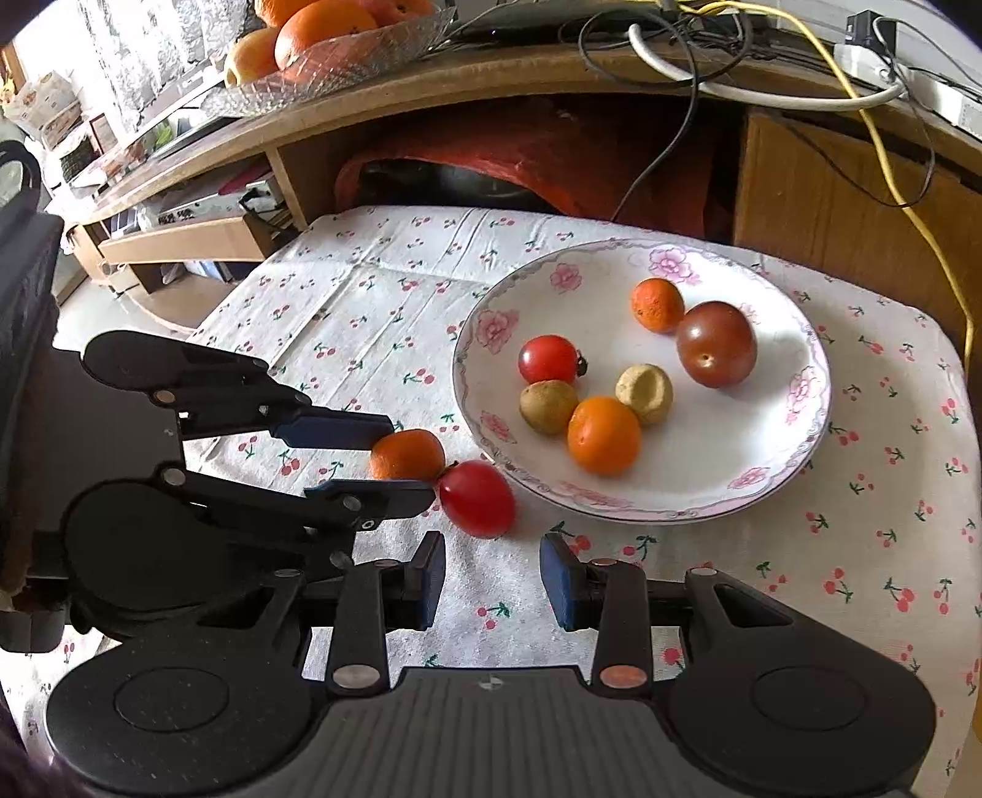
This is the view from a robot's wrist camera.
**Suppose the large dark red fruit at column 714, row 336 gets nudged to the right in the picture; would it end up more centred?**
no

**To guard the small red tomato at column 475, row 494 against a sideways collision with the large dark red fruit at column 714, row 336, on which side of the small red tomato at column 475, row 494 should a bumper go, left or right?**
right

